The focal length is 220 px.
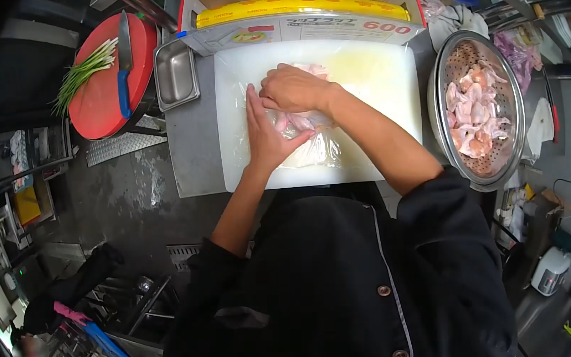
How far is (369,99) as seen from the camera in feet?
1.536

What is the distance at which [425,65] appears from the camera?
456 mm

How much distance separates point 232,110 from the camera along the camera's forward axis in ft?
1.556

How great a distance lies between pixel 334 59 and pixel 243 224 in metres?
0.412

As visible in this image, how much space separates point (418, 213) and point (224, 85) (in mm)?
463

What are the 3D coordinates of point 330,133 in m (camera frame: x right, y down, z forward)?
(0.100, -0.101, 0.476)

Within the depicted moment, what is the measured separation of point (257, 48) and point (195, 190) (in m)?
0.379

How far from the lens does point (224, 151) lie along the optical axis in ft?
1.636

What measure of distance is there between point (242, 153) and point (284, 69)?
8.41 inches

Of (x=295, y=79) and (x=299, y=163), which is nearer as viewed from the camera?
(x=295, y=79)

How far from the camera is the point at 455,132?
16.92 inches

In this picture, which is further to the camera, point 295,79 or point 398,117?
point 398,117

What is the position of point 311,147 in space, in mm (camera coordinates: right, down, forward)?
(57, -71, 491)

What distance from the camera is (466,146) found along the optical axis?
0.464 metres

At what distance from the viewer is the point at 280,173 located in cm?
49.7

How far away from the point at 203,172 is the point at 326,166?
29.6 centimetres

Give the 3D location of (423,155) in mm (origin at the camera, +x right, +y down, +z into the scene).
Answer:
(180, -33, 246)

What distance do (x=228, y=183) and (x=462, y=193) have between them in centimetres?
46.8

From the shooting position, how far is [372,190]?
1.720ft

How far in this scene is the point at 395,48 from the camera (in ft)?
1.395
